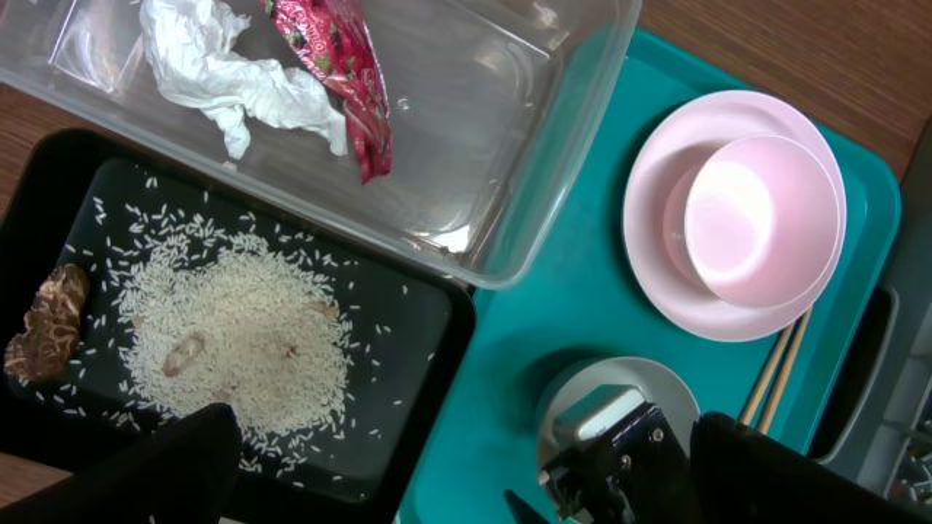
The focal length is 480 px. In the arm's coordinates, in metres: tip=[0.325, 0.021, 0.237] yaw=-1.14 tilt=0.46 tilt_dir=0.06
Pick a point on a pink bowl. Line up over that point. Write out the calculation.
Pink bowl: at (752, 217)
Spot straight below the gripper: (404, 299)
Gap right in the picture: about 0.266 m
Gap up in the picture: about 0.064 m
Picture right, in the arm's axes = (cos(yaw), sin(yaw)) = (cos(-1.14), sin(-1.14)) = (0.418, -0.909)
Picture up, in the arm's axes = (-sin(yaw), cos(yaw)) = (0.909, 0.418)
Move = gap right * picture right + gap up * picture up = 0.266 * (0.418, -0.909) + 0.064 * (0.909, 0.418) = (0.169, -0.215) m
Target = tip + move = (0.325, 0.021) + (0.169, -0.215) = (0.494, -0.194) m
Length of the move = sqrt(0.169^2 + (-0.215)^2) = 0.273 m
Already lined up (within 0.02 m)? 0.273 >= 0.02, so no
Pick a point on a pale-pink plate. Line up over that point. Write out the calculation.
Pale-pink plate: at (730, 115)
Spot straight below the gripper: (404, 299)
Gap right in the picture: about 0.240 m
Gap up in the picture: about 0.139 m
Picture right, in the arm's axes = (cos(yaw), sin(yaw)) = (cos(-1.14), sin(-1.14)) = (0.418, -0.909)
Picture up, in the arm's axes = (-sin(yaw), cos(yaw)) = (0.909, 0.418)
Move = gap right * picture right + gap up * picture up = 0.240 * (0.418, -0.909) + 0.139 * (0.909, 0.418) = (0.227, -0.160) m
Target = tip + move = (0.325, 0.021) + (0.227, -0.160) = (0.552, -0.139) m
Length of the move = sqrt(0.227^2 + (-0.160)^2) = 0.278 m
Already lined up (within 0.02 m)? 0.278 >= 0.02, so no
